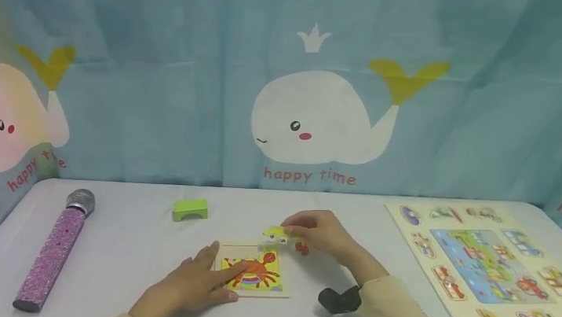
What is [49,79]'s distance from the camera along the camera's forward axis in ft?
1.854

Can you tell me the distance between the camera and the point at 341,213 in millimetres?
728

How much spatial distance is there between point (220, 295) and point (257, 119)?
0.328 metres

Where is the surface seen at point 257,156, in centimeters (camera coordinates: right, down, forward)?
(-4.6, -0.4, 71.0)

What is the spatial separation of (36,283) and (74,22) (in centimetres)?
43.3

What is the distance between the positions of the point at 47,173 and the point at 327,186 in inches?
23.29

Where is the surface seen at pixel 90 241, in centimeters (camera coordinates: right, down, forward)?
(-31.3, 15.4, 57.0)

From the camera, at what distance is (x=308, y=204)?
0.740m

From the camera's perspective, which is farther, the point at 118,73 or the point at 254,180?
the point at 254,180

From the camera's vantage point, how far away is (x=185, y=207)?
2.149 feet

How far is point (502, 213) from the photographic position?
78.9 cm

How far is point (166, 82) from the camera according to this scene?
1.951 ft

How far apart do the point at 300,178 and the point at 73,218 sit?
430mm

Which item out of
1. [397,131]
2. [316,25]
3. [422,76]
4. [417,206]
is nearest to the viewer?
[316,25]

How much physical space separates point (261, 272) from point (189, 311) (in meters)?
0.142

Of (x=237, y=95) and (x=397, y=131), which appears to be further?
(x=397, y=131)

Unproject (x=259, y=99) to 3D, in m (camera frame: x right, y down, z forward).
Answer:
(-0.038, -0.114, 0.635)

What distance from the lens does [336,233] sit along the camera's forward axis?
54.2cm

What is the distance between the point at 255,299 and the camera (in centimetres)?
54.4

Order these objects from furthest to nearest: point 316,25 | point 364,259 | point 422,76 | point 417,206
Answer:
point 417,206, point 422,76, point 316,25, point 364,259

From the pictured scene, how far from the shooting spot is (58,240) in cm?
53.0

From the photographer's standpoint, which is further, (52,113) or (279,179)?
(279,179)

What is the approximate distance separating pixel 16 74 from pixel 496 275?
888mm
